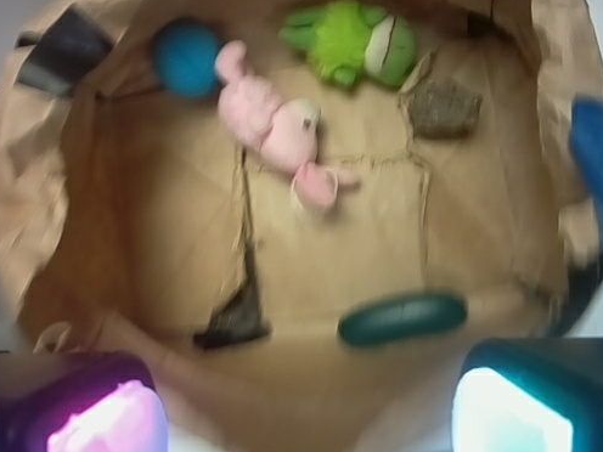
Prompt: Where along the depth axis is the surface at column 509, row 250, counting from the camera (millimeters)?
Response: 234 millimeters

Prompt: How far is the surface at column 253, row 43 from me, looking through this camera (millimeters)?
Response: 247 millimeters

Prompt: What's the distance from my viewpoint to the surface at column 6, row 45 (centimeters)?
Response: 27.4 centimeters

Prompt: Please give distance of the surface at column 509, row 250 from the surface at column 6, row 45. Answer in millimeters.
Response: 371 millimeters

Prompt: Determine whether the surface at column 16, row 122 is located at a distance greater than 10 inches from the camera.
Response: no

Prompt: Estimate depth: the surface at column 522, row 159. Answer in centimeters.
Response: 23.4 centimeters

